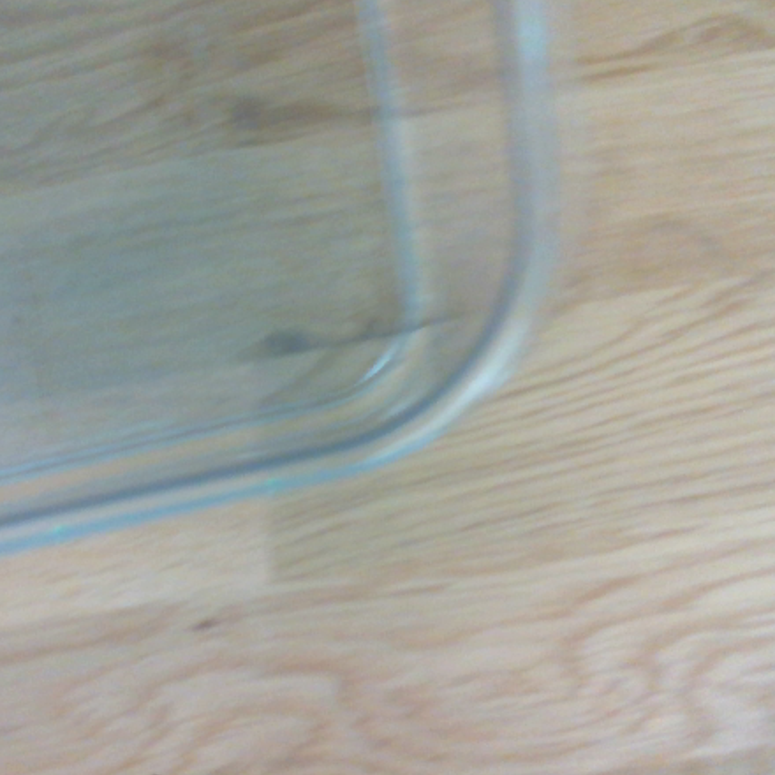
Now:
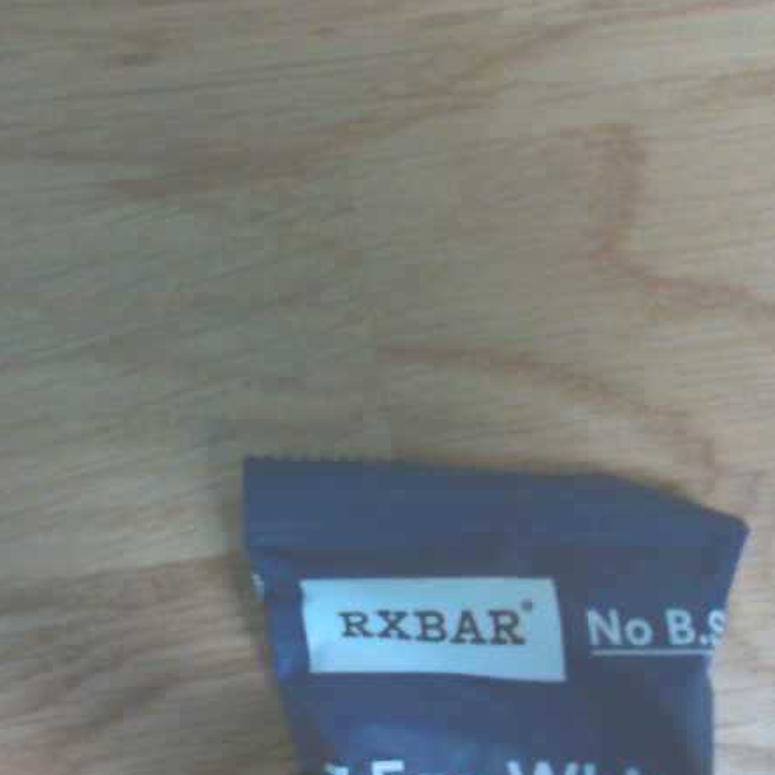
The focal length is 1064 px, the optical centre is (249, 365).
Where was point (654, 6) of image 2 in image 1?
out of view
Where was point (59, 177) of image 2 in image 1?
out of view
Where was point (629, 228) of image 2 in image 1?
out of view
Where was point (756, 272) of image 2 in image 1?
out of view
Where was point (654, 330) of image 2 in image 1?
out of view
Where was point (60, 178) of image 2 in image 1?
out of view
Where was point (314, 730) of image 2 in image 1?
out of view
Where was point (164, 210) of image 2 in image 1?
out of view
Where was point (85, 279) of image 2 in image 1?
out of view
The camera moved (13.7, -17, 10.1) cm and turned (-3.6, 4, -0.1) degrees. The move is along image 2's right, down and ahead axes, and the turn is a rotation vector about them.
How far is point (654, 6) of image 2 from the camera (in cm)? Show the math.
In image 1: out of view, so can't triangulate
Estimated depth ≈ 16.6 cm
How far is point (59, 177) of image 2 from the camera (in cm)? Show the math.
In image 1: out of view, so can't triangulate
Estimated depth ≈ 16.6 cm
